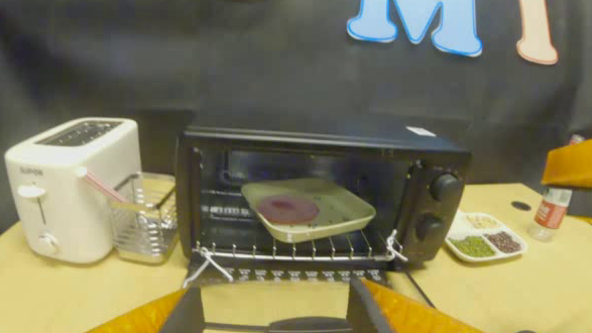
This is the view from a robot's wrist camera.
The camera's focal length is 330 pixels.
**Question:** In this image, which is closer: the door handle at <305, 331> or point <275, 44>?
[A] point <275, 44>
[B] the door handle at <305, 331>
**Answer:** B

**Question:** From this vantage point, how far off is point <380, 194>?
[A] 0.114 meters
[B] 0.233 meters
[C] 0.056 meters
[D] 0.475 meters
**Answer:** D

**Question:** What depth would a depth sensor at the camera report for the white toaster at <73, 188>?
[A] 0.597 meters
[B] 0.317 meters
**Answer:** B

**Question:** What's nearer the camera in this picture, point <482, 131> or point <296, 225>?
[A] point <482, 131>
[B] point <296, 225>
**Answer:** B

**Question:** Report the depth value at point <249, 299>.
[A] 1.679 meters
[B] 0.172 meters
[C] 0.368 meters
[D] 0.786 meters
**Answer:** C

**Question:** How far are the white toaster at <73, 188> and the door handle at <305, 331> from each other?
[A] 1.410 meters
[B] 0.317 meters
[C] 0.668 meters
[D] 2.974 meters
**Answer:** B

